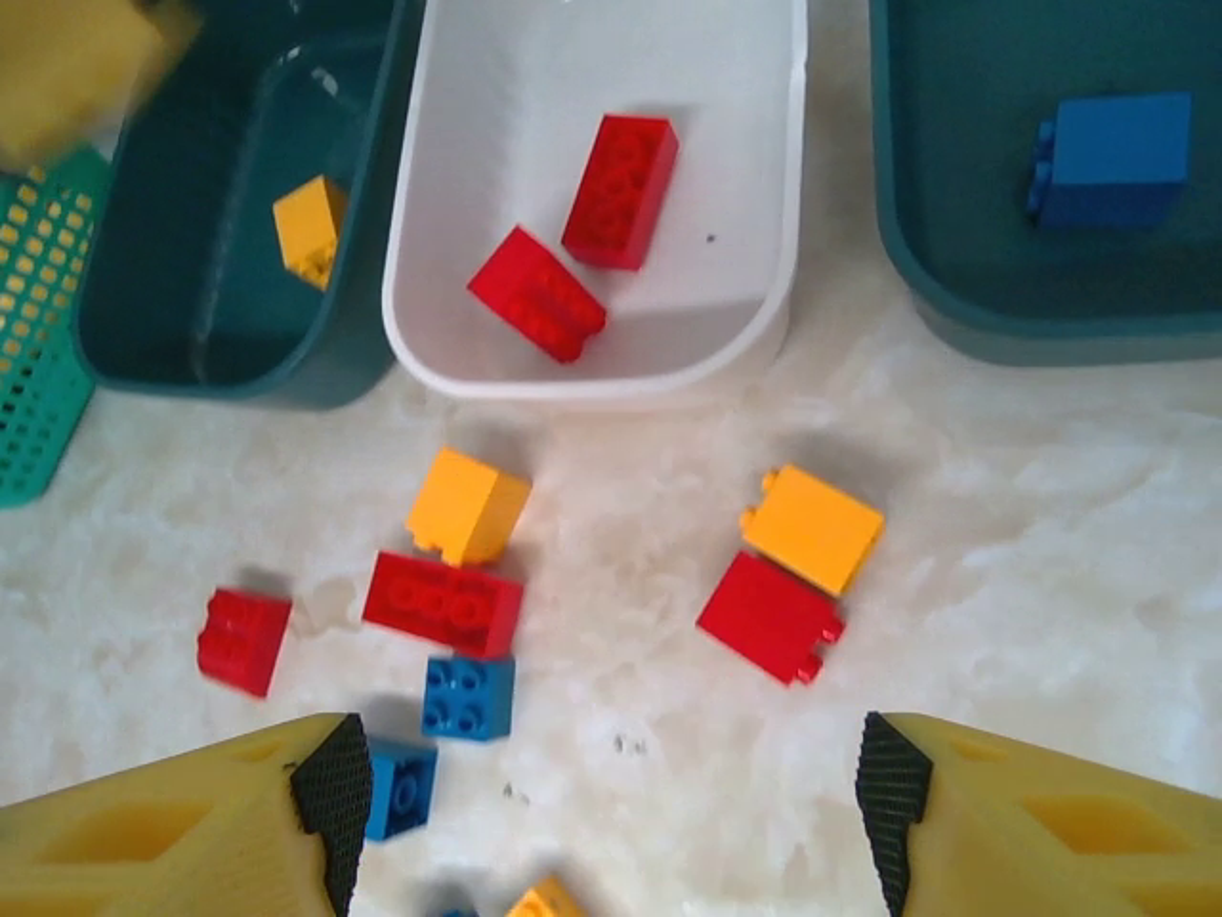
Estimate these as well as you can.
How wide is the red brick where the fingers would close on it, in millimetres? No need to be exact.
~40 mm.

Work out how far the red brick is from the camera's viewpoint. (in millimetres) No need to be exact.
~257 mm.

